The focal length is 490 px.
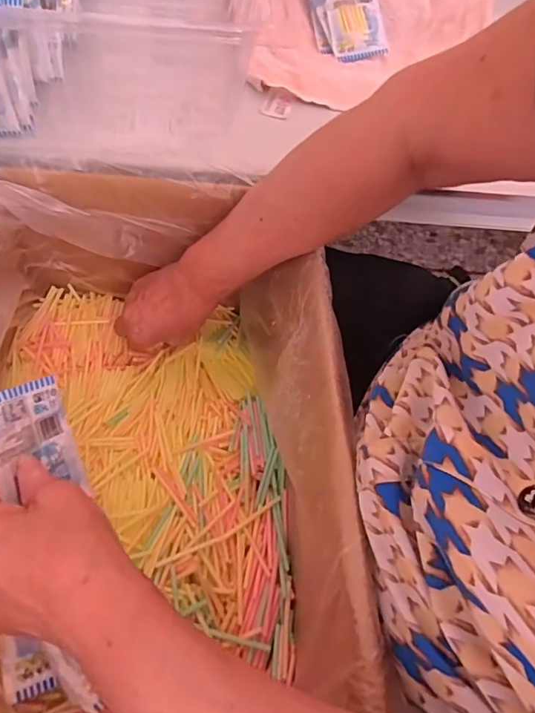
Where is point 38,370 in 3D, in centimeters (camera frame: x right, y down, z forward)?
(-22.5, 1.2, 46.7)

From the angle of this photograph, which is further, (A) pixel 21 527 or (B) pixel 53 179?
(B) pixel 53 179

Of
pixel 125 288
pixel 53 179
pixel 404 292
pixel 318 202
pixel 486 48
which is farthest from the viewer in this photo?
pixel 404 292

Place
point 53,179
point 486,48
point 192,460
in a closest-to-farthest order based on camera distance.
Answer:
point 486,48 → point 53,179 → point 192,460

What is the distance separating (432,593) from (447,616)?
0.010 metres

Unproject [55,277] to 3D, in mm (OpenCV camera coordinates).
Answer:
(-222, -83, 484)

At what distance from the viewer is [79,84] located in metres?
0.458

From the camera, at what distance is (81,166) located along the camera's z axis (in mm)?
368

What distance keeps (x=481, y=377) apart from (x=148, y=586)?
20.0 cm

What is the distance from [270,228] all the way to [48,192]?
18.3 centimetres

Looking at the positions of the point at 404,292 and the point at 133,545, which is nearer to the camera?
the point at 133,545

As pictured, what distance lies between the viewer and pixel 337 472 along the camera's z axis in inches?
12.36

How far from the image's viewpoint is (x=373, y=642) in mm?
274

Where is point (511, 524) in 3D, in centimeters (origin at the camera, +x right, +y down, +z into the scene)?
(10.1, 6.8, 23.2)

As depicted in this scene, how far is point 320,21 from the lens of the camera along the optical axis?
21.26 inches

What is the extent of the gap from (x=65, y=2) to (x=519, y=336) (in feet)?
1.721

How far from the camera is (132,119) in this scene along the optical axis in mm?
435

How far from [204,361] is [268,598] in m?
0.226

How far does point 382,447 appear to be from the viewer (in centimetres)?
28.4

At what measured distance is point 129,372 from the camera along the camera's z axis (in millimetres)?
489

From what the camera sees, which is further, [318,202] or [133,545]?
[133,545]

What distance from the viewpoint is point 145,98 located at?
0.451m

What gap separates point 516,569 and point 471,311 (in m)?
0.122
